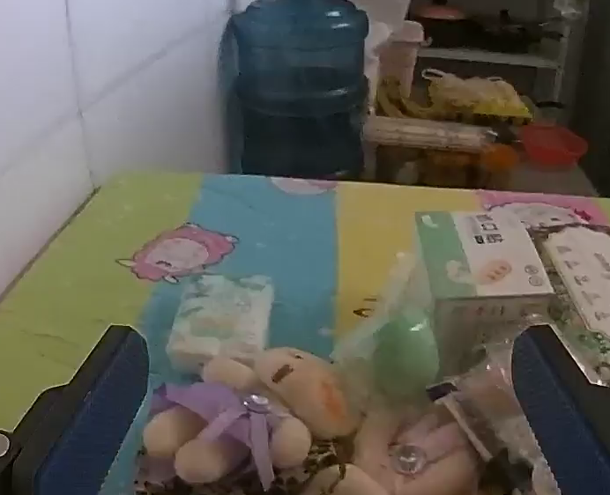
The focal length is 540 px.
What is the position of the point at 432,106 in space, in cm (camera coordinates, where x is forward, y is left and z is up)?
(140.5, -34.3, 37.8)

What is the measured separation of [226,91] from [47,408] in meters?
0.983

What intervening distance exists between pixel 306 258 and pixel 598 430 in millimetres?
333

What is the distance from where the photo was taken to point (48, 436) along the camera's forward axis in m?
0.078

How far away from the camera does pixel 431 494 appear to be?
212mm

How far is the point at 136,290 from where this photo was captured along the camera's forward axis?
1.231 feet

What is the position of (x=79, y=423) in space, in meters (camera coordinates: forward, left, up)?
(0.084, 0.038, -0.030)

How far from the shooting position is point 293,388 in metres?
0.237

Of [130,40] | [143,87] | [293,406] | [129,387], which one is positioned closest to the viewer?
[129,387]

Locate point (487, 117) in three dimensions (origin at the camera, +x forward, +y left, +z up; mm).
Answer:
(1409, -501, 352)

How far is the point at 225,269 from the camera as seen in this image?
0.393 meters

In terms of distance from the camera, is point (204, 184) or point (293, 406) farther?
point (204, 184)

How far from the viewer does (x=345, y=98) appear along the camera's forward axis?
3.340 ft

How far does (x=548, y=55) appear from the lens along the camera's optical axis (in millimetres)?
1850

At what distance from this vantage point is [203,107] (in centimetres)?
87.1

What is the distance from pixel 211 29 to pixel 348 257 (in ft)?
2.044

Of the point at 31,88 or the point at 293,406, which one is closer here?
the point at 293,406

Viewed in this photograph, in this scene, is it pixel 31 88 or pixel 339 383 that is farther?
pixel 31 88

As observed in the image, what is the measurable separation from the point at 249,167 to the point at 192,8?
407 mm

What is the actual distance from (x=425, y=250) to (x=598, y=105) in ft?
6.486

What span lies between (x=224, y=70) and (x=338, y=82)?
0.220 meters

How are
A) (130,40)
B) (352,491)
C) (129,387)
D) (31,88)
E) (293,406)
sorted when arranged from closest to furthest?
1. (129,387)
2. (352,491)
3. (293,406)
4. (31,88)
5. (130,40)

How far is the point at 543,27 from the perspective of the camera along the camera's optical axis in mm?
1825
